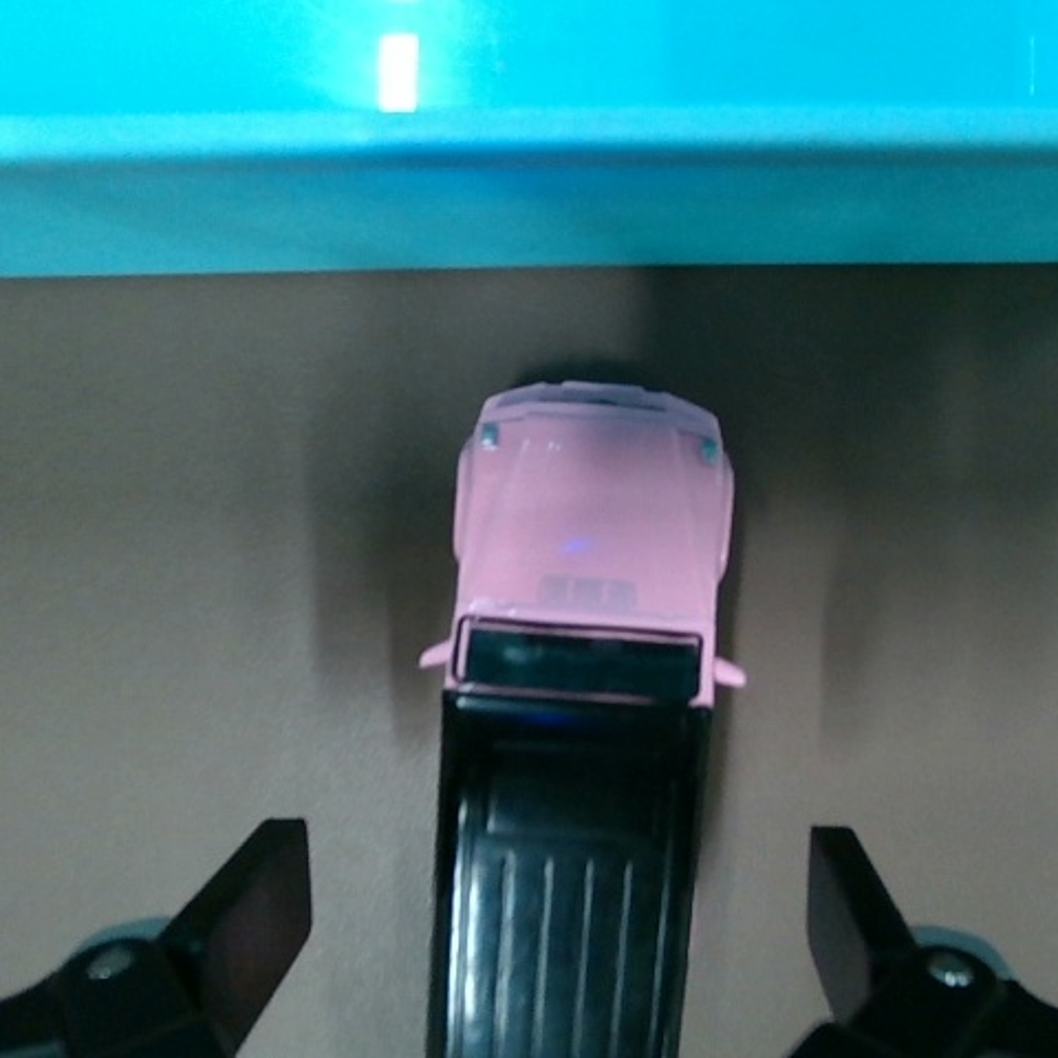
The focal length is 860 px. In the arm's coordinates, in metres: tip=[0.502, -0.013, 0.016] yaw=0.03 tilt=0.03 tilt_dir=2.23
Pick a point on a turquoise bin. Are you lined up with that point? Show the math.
Turquoise bin: pixel (111, 137)
Spot straight below the gripper: (566, 842)
Offset right in the picture ~ -0.038 m
Offset up in the picture ~ 0.106 m
Picture right, in the arm's axes = (cos(yaw), sin(yaw)) = (cos(0.03), sin(0.03)) = (1.000, 0.030)
Picture up, in the arm's axes = (-sin(yaw), cos(yaw)) = (-0.030, 1.000)
Move = offset right * picture right + offset up * picture up = -0.038 * (1.000, 0.030) + 0.106 * (-0.030, 1.000) = (-0.041, 0.105) m
New position = tip + move = (0.502, -0.013) + (-0.041, 0.105) = (0.461, 0.092) m
Distance to move = sqrt((-0.041)**2 + 0.105**2) = 0.113 m
Lined up (within 0.02 m)? 0.113 >= 0.02, so no
